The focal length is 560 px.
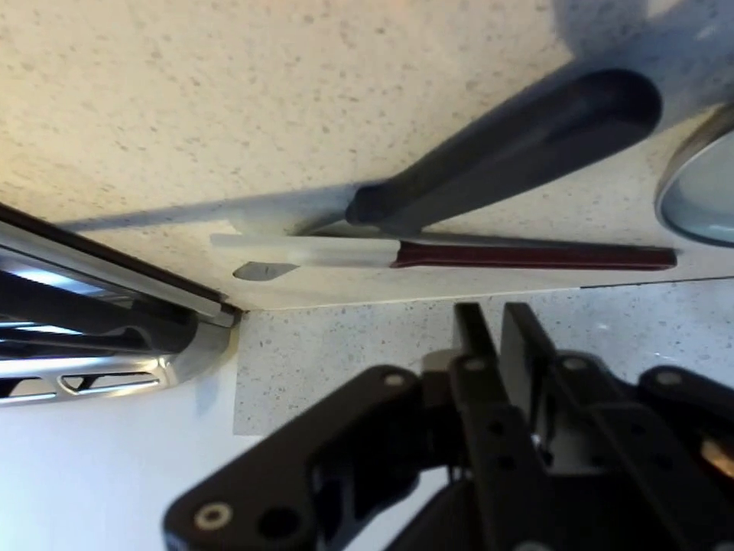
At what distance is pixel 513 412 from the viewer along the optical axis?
3.94 inches

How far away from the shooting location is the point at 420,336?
1.358ft

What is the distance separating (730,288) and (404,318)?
0.718 ft

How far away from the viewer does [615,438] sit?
0.301ft

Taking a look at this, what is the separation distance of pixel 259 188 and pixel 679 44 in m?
0.16

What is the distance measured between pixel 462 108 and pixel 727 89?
0.08 m

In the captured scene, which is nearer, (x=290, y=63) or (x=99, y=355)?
(x=290, y=63)

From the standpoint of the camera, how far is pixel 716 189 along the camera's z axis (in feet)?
0.65

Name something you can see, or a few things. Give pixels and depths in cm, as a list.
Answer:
- straight pale blade (333, 252): 26.6 cm

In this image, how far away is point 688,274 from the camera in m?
0.35

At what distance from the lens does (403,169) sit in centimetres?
21.7

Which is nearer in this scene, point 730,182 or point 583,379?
point 583,379

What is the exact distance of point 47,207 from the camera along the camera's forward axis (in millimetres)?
262

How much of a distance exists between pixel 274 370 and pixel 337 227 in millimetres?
217

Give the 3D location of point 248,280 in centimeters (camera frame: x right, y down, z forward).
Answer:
(-7.9, 0.3, 37.7)

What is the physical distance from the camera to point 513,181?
0.596ft

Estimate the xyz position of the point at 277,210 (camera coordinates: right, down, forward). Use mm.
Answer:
(-41, -30, 260)

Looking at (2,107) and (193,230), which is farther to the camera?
(193,230)
